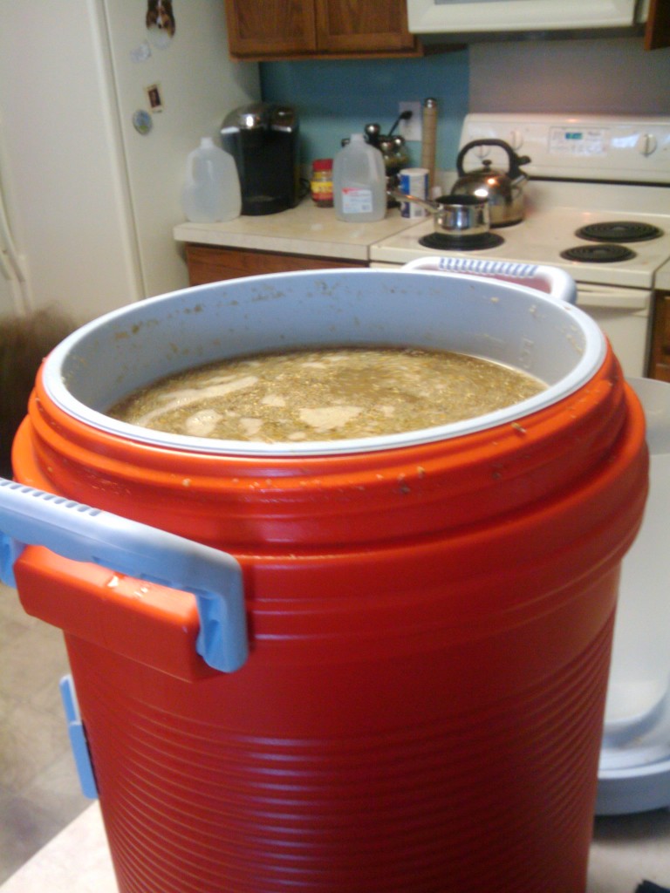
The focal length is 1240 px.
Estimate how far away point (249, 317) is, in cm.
194.2
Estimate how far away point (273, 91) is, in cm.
405.5
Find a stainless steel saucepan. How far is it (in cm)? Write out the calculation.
Position in the image: (454, 213)
Endpoints: (391, 193), (489, 223)
Apparent size = √((489 - 391)² + (223 - 193)²) = 102 px
Real size ≈ 27.3 cm
Distance = focal length · real size / apparent size = 1240 · 27.3 / 102 = 331.9 cm
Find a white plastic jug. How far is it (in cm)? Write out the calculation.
Position in the image: (359, 182)
Endpoints: (357, 133), (361, 222)
Apparent size = √((361 - 357)² + (222 - 133)²) = 89 px
Real size ≈ 25.9 cm
Distance = focal length · real size / apparent size = 1240 · 25.9 / 89 = 360.9 cm
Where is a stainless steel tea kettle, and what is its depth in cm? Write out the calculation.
Position in the image: (495, 183)
Endpoints: (469, 143), (519, 221)
Apparent size = √((519 - 469)² + (221 - 143)²) = 93 px
Real size ≈ 25.5 cm
Distance = focal length · real size / apparent size = 1240 · 25.5 / 93 = 340.0 cm
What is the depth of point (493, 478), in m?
1.602
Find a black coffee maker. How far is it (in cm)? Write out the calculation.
Position in the image: (264, 155)
Endpoints: (256, 103), (273, 213)
Apparent size = √((273 - 256)² + (213 - 103)²) = 111 px
Real size ≈ 33.6 cm
Distance = focal length · real size / apparent size = 1240 · 33.6 / 111 = 375.4 cm
